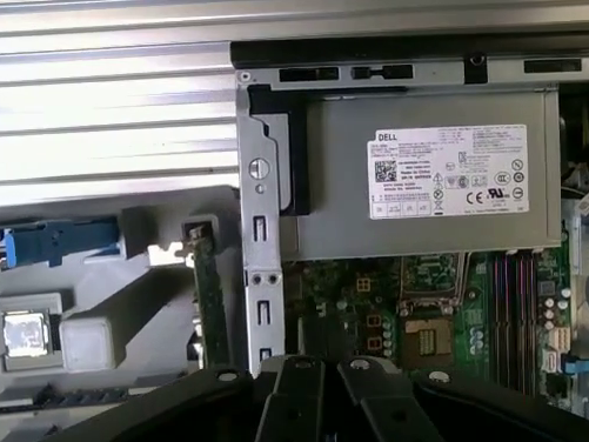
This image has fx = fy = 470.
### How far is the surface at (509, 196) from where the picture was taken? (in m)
0.225 m

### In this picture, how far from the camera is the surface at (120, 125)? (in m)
0.370 m

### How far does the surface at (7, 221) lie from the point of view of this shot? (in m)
0.373 m

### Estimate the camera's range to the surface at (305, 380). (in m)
0.109 m

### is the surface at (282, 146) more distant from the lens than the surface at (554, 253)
no

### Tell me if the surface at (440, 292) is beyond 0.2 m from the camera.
yes

